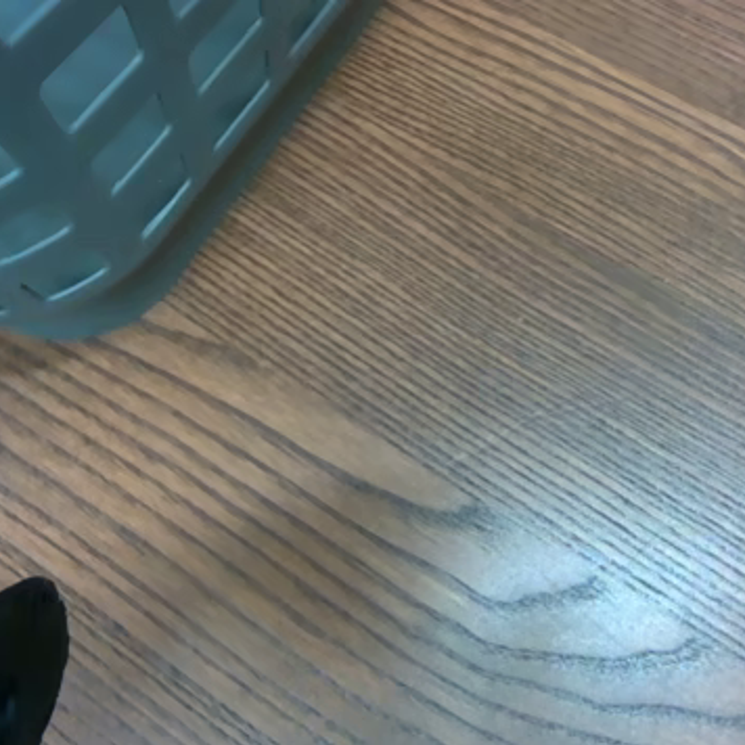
Aligning the claw with the basket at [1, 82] in the gripper frame takes 0.06 meters left and 0.07 meters up.
The forward distance from the fingertips along the gripper's axis to the basket is 0.04 meters.
